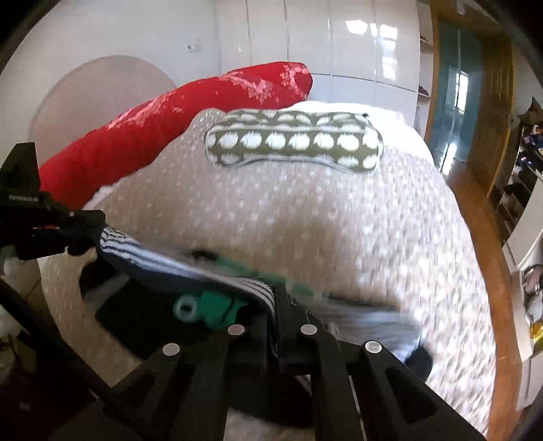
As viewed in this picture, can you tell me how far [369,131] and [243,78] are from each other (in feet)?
2.243

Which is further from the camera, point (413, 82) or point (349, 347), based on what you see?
point (413, 82)

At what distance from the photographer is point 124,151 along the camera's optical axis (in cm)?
45.8

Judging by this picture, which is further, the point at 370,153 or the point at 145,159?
the point at 145,159

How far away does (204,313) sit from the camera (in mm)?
204

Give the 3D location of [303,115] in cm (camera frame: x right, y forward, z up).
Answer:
(8.8, 45.1, 29.0)

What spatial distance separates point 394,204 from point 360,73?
6.003 ft

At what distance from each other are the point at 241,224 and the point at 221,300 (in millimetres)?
128

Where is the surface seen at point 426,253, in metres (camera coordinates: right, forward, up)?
(0.217, 0.225, -0.028)

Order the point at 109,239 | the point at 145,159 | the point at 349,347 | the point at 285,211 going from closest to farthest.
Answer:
the point at 349,347 < the point at 109,239 < the point at 285,211 < the point at 145,159

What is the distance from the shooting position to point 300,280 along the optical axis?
0.760 feet

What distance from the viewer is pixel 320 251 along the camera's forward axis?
260mm

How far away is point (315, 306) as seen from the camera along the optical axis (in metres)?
0.182

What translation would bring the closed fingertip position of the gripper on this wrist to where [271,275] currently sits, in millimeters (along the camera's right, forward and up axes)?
(3, 110, -12)

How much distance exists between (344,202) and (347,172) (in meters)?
0.113

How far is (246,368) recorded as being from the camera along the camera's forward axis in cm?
6.6

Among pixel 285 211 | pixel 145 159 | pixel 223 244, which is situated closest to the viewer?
pixel 223 244

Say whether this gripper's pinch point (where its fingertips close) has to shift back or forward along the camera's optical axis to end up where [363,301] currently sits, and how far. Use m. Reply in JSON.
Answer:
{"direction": "forward", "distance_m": 0.067}

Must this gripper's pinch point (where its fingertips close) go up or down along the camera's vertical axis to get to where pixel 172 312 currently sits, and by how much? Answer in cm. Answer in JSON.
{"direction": "down", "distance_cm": 5.2}

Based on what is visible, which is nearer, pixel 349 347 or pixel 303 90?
pixel 349 347

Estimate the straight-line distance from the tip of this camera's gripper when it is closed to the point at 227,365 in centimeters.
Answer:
7.0

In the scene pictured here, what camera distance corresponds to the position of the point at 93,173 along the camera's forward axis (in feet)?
1.344

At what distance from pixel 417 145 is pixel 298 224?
0.699m

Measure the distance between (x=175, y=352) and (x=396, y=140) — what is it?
82.5 centimetres

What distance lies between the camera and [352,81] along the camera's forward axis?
142.3cm

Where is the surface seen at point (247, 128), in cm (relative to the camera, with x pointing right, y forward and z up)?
(-4.2, 40.0, 22.1)

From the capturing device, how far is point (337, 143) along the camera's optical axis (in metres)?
0.366
